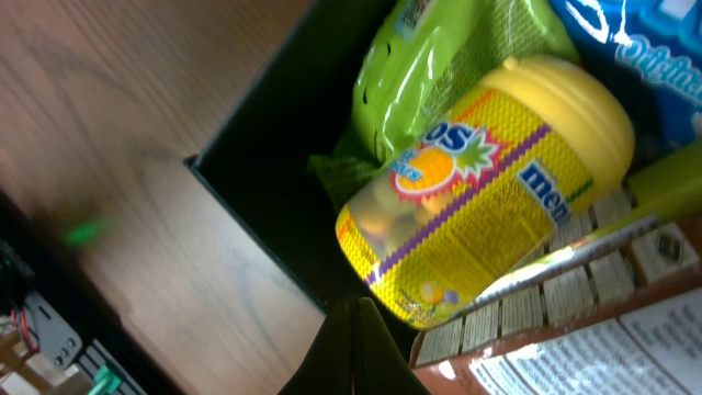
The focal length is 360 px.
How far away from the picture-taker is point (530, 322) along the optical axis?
108 millimetres

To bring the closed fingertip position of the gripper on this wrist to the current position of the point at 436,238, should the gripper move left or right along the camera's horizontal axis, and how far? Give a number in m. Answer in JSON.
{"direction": "right", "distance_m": 0.027}

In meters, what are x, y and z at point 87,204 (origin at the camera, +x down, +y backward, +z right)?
(0.007, -0.294, -0.217)

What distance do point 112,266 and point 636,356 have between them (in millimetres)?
354

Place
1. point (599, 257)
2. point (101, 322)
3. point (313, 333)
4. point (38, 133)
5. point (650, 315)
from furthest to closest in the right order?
point (101, 322) → point (38, 133) → point (313, 333) → point (599, 257) → point (650, 315)

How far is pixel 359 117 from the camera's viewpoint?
0.17 metres

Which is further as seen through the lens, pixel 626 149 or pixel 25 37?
pixel 25 37

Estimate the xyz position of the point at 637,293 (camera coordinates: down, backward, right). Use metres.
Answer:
(0.025, -0.089, 0.073)

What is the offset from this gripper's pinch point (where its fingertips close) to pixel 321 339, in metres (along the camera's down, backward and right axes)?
(-0.006, 0.023, -0.005)

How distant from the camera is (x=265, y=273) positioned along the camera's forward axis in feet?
0.82

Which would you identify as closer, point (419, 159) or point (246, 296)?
point (419, 159)

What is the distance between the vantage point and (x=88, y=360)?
1.069ft

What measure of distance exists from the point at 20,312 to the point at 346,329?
398mm

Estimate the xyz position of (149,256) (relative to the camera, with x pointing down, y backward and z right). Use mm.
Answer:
(49, -287, -161)

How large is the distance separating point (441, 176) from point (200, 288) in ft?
0.77

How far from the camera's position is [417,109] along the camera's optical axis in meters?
0.15

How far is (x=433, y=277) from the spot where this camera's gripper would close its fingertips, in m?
0.03

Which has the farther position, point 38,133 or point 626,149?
point 38,133

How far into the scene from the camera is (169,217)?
0.875ft

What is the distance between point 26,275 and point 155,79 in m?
0.23

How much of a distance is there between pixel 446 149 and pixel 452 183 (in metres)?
0.01

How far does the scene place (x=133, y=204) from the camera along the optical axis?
0.28 m

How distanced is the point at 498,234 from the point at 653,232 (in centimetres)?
4.2

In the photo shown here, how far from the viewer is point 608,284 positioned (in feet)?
0.32

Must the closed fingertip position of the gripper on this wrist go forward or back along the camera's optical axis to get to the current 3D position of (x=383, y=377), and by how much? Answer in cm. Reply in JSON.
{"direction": "back", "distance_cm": 3.6}

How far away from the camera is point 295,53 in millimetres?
119

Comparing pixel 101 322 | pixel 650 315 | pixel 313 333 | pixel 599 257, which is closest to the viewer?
pixel 650 315
